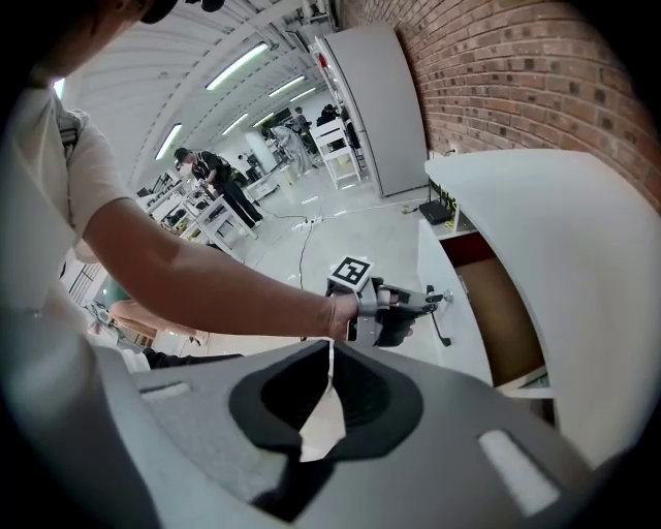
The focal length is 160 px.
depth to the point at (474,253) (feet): 0.9
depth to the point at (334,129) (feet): 5.1
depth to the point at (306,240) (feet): 5.4
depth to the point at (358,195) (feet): 5.9
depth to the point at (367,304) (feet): 0.7
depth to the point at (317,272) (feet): 4.2
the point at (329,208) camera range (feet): 6.2
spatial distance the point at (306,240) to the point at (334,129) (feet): 4.6
